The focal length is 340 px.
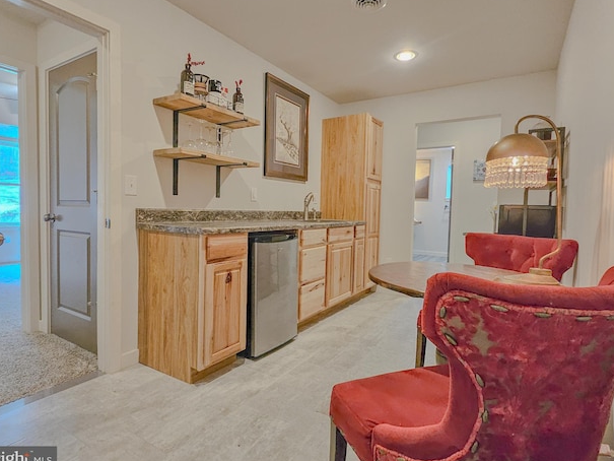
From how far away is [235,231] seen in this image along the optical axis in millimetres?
2076

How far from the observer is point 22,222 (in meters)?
2.56

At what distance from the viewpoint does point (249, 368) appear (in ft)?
7.25

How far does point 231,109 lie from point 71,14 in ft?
3.43

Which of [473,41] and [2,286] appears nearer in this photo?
[473,41]

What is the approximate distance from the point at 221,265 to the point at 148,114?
112 centimetres

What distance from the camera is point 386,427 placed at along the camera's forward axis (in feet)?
2.66

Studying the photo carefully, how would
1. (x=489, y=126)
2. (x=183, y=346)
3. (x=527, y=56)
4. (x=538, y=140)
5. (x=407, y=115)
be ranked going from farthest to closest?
1. (x=489, y=126)
2. (x=407, y=115)
3. (x=527, y=56)
4. (x=183, y=346)
5. (x=538, y=140)

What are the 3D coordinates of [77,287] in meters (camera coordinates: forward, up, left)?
(2.42, -0.41, 1.65)

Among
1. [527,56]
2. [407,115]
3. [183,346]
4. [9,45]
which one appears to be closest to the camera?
[183,346]

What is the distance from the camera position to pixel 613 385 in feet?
2.04

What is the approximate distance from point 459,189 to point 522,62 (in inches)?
103

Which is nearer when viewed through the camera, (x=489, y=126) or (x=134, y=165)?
(x=134, y=165)

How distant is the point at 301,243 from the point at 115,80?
66.2 inches

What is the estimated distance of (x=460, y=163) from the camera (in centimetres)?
558

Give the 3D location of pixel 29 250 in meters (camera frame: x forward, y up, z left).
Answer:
(2.56, -0.15, 2.11)

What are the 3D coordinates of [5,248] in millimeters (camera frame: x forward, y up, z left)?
(5936, -316, 5343)

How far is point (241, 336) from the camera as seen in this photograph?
222 centimetres

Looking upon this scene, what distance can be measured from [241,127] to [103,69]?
3.20 feet

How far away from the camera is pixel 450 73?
347cm

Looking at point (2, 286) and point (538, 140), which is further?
point (2, 286)

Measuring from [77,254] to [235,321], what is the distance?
50.4 inches

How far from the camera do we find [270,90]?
3.26 m
